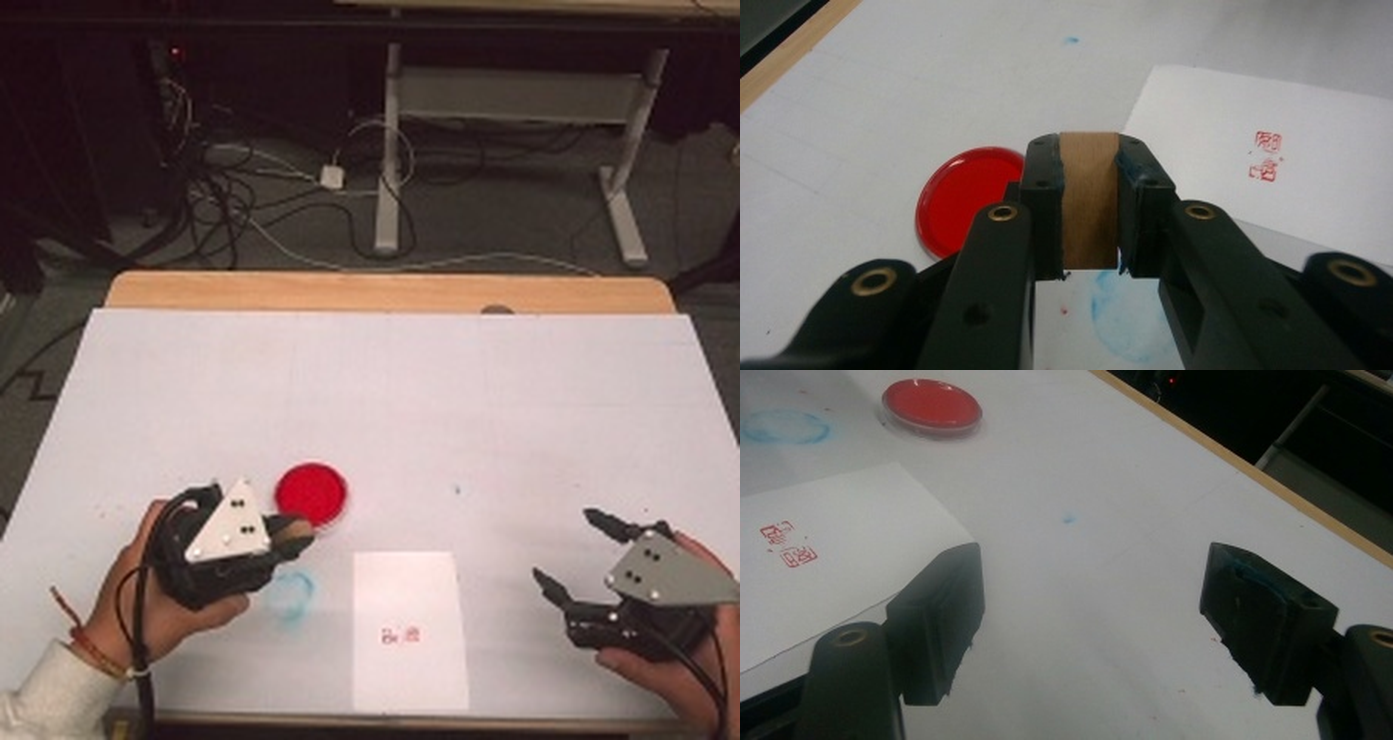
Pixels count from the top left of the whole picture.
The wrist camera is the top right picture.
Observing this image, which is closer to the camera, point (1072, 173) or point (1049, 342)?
point (1072, 173)

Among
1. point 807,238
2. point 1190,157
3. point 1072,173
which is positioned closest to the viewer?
point 1072,173

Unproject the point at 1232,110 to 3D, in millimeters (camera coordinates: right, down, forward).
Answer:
(105, -48, 211)

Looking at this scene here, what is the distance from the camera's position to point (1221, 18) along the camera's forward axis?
0.826 ft

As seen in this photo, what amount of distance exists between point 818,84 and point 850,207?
158 mm

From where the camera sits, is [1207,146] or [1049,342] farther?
[1207,146]

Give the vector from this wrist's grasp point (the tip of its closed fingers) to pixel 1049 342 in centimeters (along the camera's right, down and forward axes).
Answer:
(-1.3, 8.3, 5.9)

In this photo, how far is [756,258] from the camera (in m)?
0.23

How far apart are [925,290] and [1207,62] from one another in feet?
0.78

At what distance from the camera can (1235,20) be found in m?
0.25

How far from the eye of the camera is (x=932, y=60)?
0.29 meters

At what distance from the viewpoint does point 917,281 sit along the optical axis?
0.06 metres

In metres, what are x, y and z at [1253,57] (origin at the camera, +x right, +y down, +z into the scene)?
(0.128, -0.088, 0.228)

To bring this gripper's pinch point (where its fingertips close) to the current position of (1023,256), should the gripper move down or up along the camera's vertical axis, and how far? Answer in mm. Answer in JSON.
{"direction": "down", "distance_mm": 18}

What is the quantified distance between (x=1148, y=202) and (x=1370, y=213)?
16.0 cm

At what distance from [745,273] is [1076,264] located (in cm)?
25.3

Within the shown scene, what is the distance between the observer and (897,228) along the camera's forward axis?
0.710 ft

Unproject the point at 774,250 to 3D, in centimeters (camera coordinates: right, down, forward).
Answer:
(-20.0, 4.4, 22.7)

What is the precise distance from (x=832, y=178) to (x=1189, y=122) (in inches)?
10.17

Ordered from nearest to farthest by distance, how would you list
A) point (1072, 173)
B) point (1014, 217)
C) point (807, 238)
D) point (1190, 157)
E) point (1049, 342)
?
point (1014, 217), point (1072, 173), point (1049, 342), point (1190, 157), point (807, 238)

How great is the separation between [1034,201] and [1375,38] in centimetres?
27.0

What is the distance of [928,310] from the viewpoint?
0.07m

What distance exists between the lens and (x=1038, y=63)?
10.49 inches

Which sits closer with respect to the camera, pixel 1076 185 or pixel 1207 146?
pixel 1076 185

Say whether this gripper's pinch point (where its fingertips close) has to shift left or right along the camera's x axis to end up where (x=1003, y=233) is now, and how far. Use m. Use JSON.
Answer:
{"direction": "left", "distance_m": 0.017}

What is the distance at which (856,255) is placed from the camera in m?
0.21

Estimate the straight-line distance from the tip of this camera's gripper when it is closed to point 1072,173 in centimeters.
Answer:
1.4
